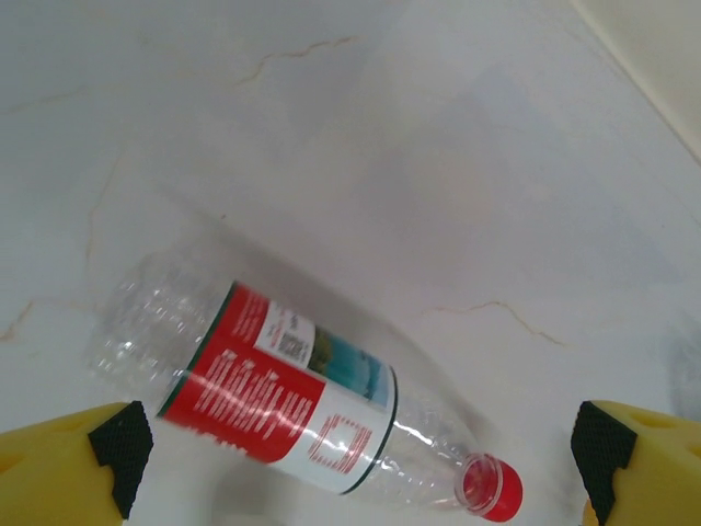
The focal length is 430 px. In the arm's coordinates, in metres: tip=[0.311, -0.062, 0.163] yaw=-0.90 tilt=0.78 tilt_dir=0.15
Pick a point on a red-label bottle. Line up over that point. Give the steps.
Red-label bottle: at (285, 389)
Going straight down, the gripper lands at: (261, 391)
Gap right in the image ≈ 0.009 m
Gap up in the image ≈ 0.000 m
Image right, in the arm's axes = (cos(yaw), sin(yaw)) = (cos(-0.90), sin(-0.90)) = (0.622, -0.783)
Image up, in the arm's axes = (-sin(yaw), cos(yaw)) = (0.783, 0.622)
Move = gap right × image right + gap up × image up = 0.009 × (0.622, -0.783) + 0.000 × (0.783, 0.622) = (0.006, -0.007) m
Goal = tip + move = (0.311, -0.062) + (0.006, -0.007) = (0.317, -0.069) m
Distance to move = √(0.006² + (-0.007)²) = 0.009 m
Lined up to begin with (within 0.02 m)? 0.009 < 0.02, so yes
